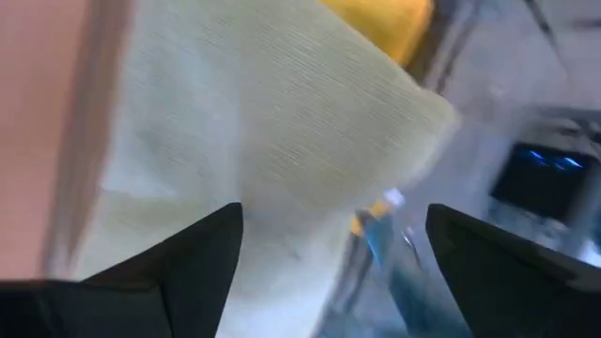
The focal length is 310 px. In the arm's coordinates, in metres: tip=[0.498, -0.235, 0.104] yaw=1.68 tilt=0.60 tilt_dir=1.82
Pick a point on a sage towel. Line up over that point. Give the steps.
Sage towel: pixel (254, 141)
Going straight down, the gripper lands at: (295, 201)
Gap right in the image: about -0.012 m
Gap up in the image: about 0.024 m
Image right, in the arm's axes = (cos(yaw), sin(yaw)) = (cos(1.68), sin(1.68)) = (-0.109, 0.994)
Image up, in the arm's axes = (-sin(yaw), cos(yaw)) = (-0.994, -0.109)
Move = gap right * image right + gap up * image up = -0.012 * (-0.109, 0.994) + 0.024 * (-0.994, -0.109) = (-0.023, -0.015) m
Goal = tip + move = (0.498, -0.235) + (-0.023, -0.015) = (0.475, -0.250) m
Length of the move = sqrt((-0.023)^2 + (-0.015)^2) = 0.027 m
Lined up to begin with (within 0.02 m)? 0.027 >= 0.02, so no
